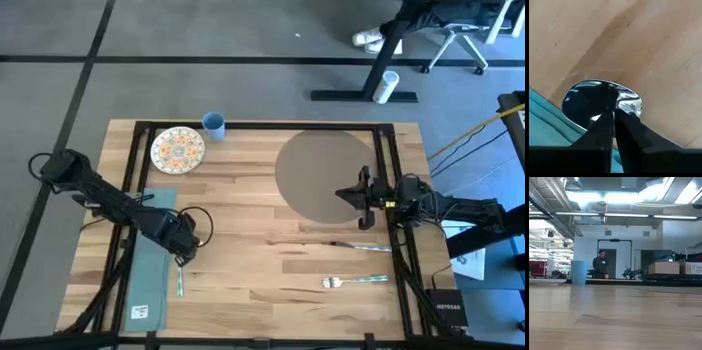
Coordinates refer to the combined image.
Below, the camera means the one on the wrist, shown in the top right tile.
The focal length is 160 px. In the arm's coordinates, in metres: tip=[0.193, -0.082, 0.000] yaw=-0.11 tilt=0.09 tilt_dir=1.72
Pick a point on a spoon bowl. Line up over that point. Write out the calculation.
Spoon bowl: pixel (602, 100)
Where the gripper would land: (607, 109)
Offset right in the image: about -0.004 m
Offset up in the image: about 0.011 m
Image right, in the arm's axes = (cos(yaw), sin(yaw)) = (cos(-0.11), sin(-0.11)) = (0.994, -0.110)
Image up, in the arm's axes = (-sin(yaw), cos(yaw)) = (0.110, 0.994)
Move = offset right * image right + offset up * image up = -0.004 * (0.994, -0.110) + 0.011 * (0.110, 0.994) = (-0.003, 0.011) m
New position = tip + move = (0.193, -0.082) + (-0.003, 0.011) = (0.190, -0.071) m
Length of the move = sqrt((-0.003)^2 + 0.011^2) = 0.011 m
Lined up already (within 0.02 m)? 0.011 < 0.02, so yes
